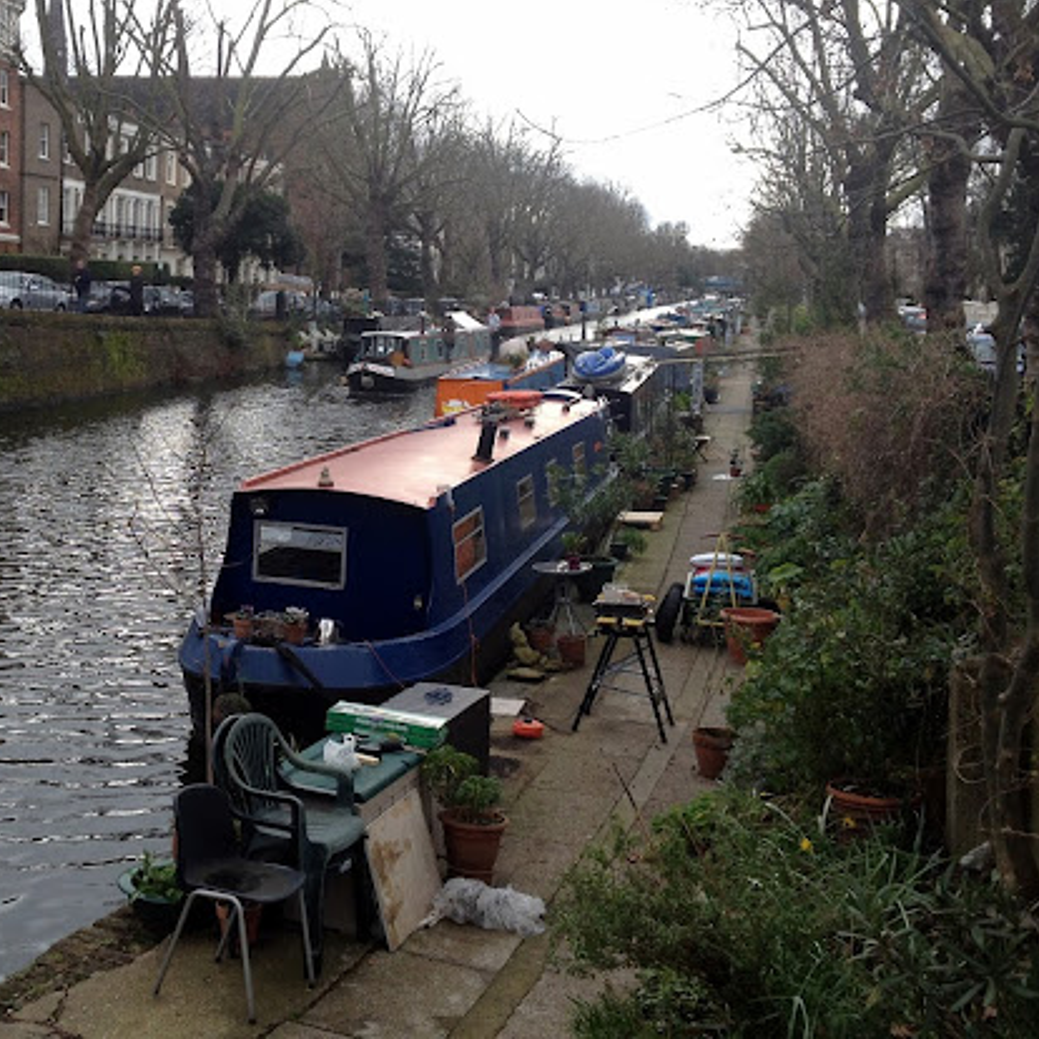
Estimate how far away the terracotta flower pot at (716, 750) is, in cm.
943.8
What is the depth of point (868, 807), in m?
6.93
